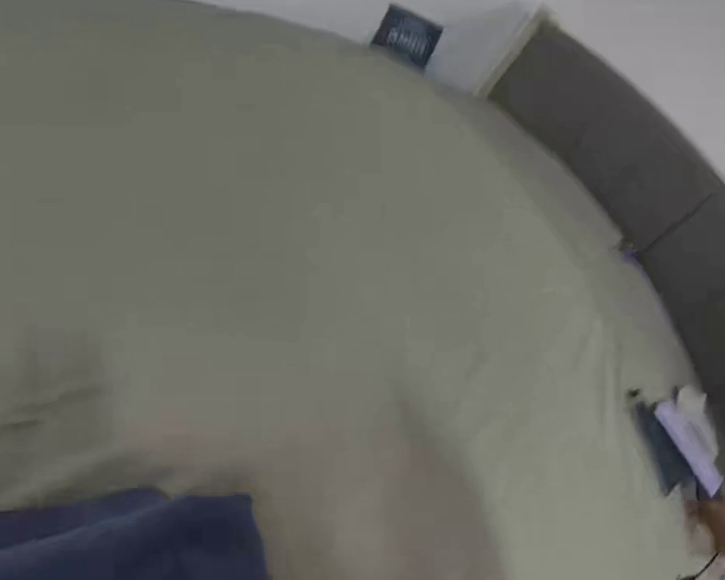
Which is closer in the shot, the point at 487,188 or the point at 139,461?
the point at 139,461

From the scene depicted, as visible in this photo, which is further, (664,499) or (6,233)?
(664,499)

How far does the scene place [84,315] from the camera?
20.2cm

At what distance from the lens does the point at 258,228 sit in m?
0.32

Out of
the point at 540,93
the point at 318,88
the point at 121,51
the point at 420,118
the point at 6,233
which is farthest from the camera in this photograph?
the point at 540,93

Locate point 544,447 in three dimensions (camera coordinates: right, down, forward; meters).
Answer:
(0.163, 0.126, 0.348)

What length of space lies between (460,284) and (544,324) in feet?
0.41

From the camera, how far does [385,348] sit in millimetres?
305

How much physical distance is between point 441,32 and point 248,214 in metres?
1.03

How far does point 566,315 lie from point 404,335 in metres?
0.29

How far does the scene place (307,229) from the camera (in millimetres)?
346

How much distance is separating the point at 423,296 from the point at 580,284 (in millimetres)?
356

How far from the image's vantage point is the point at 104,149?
11.68 inches

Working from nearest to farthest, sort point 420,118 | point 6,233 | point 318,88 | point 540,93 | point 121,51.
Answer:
point 6,233 < point 121,51 < point 318,88 < point 420,118 < point 540,93

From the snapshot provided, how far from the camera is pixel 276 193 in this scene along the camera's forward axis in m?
0.36

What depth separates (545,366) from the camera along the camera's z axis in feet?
1.37

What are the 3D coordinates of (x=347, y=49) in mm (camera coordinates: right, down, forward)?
(-12, -500, 844)

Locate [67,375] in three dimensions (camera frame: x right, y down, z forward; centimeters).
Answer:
(-14.2, 3.5, 17.6)

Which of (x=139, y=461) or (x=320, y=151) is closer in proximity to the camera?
(x=139, y=461)

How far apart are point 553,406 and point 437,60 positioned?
1055mm

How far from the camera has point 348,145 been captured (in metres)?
0.49

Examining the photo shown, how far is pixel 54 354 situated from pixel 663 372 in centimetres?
79.0

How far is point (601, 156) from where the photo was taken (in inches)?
36.05
